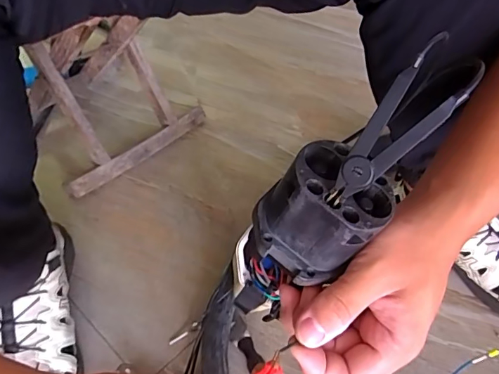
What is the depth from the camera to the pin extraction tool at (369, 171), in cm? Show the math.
Edge pixels: (327, 201), (484, 65)
Actual size across the line of sight: about 10.2 cm
Apparent size = sqrt((484 - 327)^2 + (201 - 65)^2) = 208 px
Focal length: about 430 px
Distance = focal length * actual size / apparent size = 430 * 10.2 / 208 = 21.1 cm
